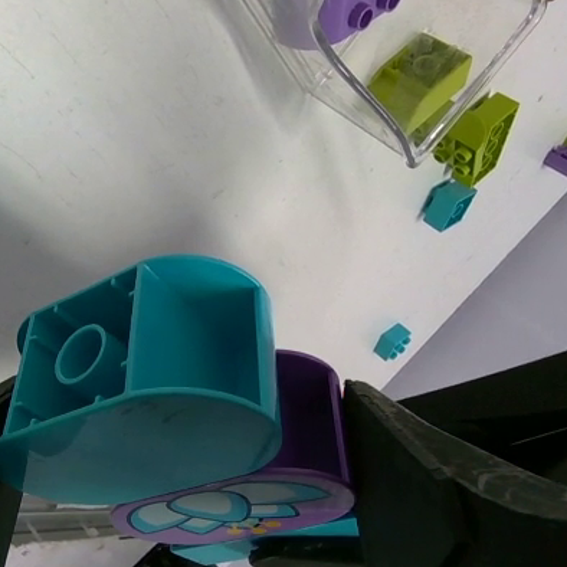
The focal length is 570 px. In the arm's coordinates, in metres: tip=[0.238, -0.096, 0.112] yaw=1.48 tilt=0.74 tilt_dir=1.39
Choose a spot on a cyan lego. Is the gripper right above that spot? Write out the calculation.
Cyan lego: pixel (143, 400)
Where the gripper would land: (187, 391)
Error right in the picture ≈ -0.024 m
Error up in the picture ≈ 0.052 m
Picture right, in the arm's axes = (cos(yaw), sin(yaw)) = (cos(1.48), sin(1.48)) = (0.091, 0.996)
Picture up, in the arm's axes = (-sin(yaw), cos(yaw)) = (-0.996, 0.091)
Move = error right × picture right + error up × picture up = -0.024 × (0.091, 0.996) + 0.052 × (-0.996, 0.091) = (-0.054, -0.019) m
Goal = tip + move = (0.238, -0.096) + (-0.054, -0.019) = (0.184, -0.115) m
Length of the move = √((-0.054)² + (-0.019)²) = 0.057 m
Lined up (within 0.02 m)? 0.057 ≥ 0.02, so no
